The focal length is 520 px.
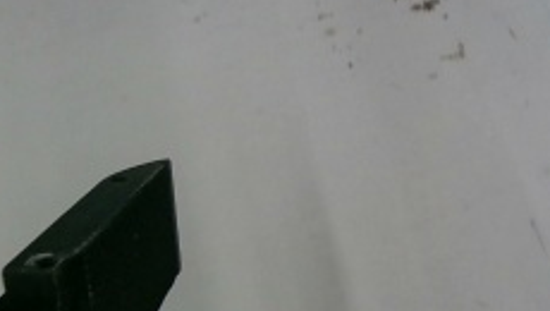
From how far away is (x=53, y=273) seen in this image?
0.067 meters

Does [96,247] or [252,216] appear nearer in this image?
[96,247]

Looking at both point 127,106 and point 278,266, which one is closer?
point 278,266

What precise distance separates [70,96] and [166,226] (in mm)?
186

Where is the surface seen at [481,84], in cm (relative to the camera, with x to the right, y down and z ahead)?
(10.3, -3.5, 25.0)

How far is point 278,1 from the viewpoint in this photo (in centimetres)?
27.6

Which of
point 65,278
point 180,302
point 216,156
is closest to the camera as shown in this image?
point 65,278

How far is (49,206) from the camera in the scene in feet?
0.781

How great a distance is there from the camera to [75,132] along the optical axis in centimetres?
25.2

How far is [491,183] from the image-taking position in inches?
9.04

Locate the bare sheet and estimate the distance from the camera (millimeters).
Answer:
(180, 53), 266 millimeters

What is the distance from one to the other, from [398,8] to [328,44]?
0.144 ft

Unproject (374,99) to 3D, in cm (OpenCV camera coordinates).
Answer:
(4.9, -2.7, 25.0)

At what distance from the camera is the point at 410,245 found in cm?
22.1

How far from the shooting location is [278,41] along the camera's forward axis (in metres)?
0.266

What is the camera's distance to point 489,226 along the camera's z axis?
22.2 centimetres

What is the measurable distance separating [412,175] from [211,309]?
0.105 m

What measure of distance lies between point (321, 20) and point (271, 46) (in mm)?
30
